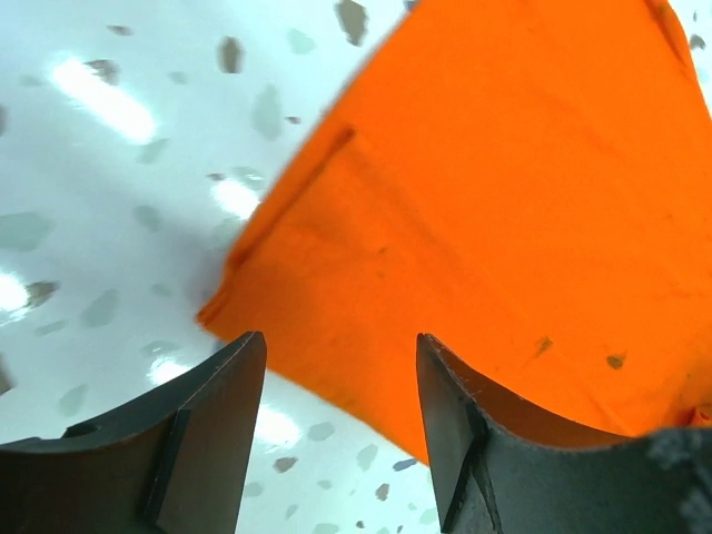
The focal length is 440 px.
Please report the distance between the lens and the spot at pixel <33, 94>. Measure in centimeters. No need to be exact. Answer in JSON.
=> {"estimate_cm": 15}
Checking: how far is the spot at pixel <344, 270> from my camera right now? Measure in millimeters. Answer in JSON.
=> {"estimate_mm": 209}
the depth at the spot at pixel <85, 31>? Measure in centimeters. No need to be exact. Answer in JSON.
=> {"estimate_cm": 15}
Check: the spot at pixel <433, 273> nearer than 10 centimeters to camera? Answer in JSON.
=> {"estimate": false}
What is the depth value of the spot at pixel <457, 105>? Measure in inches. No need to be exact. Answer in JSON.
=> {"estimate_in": 9}
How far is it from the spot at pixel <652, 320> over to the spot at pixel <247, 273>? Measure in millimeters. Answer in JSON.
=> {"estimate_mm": 313}
